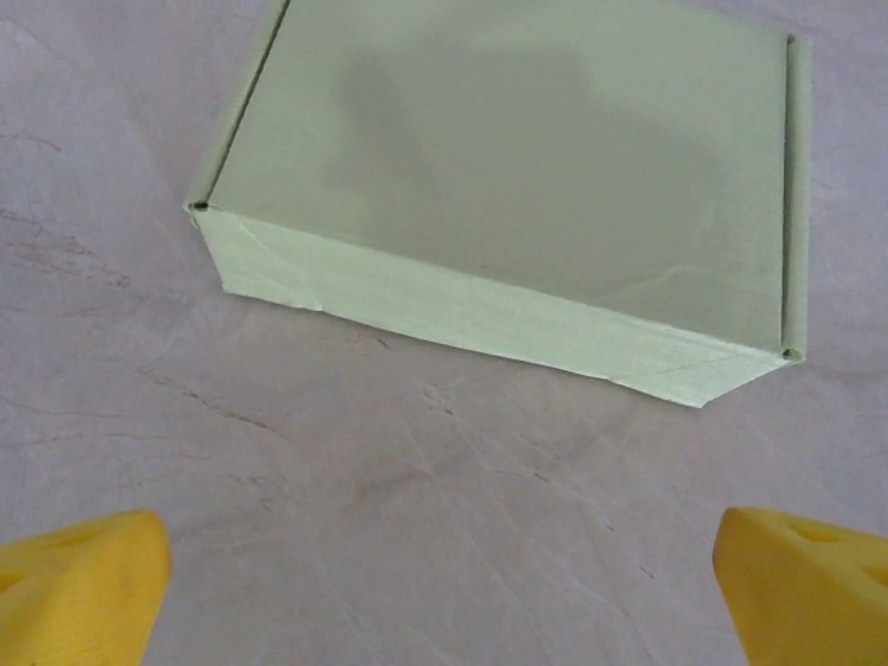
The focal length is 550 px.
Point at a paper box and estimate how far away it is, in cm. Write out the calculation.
Pixel: (512, 194)
Endpoints: (233, 96), (808, 234)
Apparent size = sqrt((808 - 233)^2 + (234 - 96)^2) = 591 px
True size ≈ 14.9 cm
Depth = focal length * true size / apparent size = 550 * 14.9 / 591 = 13.9 cm
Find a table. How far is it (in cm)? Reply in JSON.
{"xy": [348, 471], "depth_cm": 14.9}
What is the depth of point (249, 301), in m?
0.160
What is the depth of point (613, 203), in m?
0.135
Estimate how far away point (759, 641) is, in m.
0.083
